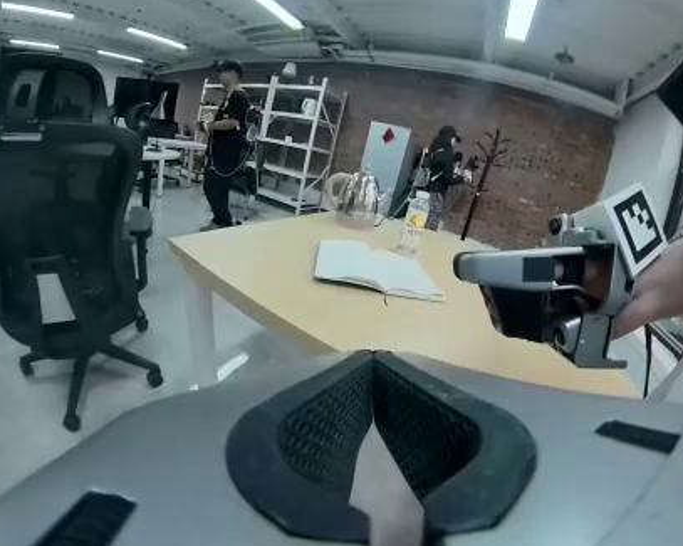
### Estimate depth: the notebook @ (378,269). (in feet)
1.9

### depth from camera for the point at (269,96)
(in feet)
10.9

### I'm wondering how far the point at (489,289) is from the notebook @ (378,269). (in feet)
1.3

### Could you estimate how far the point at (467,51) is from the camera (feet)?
7.7

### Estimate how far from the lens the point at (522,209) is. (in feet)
9.2

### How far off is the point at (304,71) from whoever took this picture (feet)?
11.7

